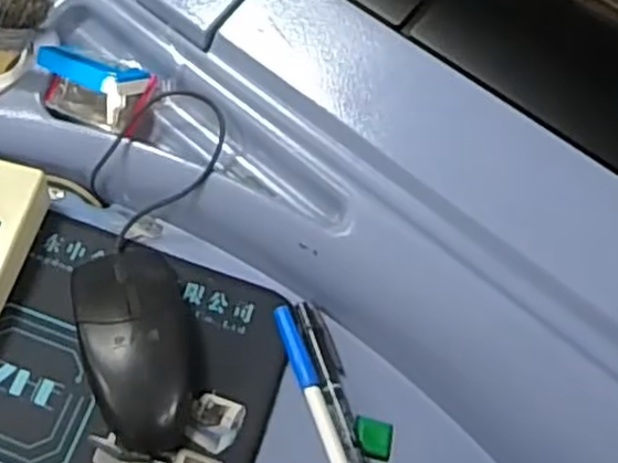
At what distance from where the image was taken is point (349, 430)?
441 mm

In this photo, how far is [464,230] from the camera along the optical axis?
17.29 inches

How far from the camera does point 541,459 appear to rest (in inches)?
17.20

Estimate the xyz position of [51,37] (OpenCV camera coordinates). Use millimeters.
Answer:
(-164, -124, 480)

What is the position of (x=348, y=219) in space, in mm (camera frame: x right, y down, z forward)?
(20, -7, 448)

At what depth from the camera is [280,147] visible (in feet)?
1.501

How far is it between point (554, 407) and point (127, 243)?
245 mm

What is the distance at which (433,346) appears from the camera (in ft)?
1.483

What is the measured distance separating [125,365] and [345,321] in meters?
0.129

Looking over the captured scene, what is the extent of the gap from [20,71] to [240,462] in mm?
269

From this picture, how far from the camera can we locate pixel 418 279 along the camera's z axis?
0.444 m

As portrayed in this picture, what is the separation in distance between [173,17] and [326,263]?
179mm

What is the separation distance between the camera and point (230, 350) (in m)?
0.455

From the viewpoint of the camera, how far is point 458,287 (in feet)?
1.435

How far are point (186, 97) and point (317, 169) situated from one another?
95 mm

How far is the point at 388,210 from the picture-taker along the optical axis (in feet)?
1.458

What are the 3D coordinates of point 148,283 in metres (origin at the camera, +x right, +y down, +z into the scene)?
(-0.090, 0.029, 0.439)

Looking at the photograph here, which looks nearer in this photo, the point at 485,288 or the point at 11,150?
the point at 485,288

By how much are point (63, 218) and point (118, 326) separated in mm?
98
